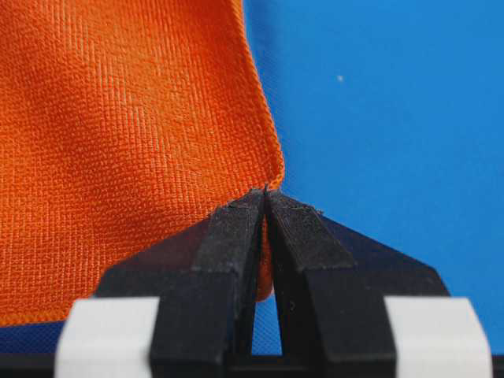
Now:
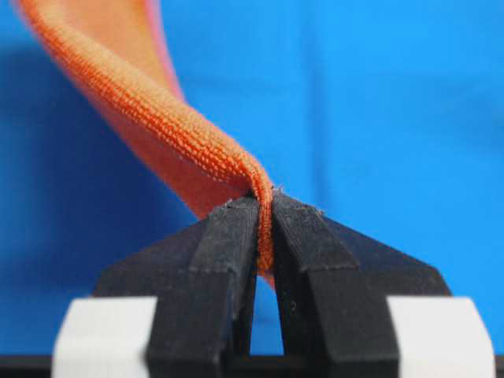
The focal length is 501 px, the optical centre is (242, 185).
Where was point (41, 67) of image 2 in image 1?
out of view
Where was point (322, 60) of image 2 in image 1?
out of view
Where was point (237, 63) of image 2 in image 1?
out of view
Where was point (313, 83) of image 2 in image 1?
out of view
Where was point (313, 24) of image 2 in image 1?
out of view
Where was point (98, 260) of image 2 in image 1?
out of view
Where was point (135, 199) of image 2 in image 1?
out of view
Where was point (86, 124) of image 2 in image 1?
out of view
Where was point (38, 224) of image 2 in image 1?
out of view
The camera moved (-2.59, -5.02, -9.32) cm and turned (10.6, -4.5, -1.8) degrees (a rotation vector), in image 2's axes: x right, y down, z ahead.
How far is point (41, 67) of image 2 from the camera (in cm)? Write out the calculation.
Same point in image 1: out of view, so can't triangulate
Depth ~ 35.8 cm
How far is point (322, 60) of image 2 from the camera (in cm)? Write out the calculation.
Same point in image 1: out of view, so can't triangulate
Depth ~ 38.9 cm
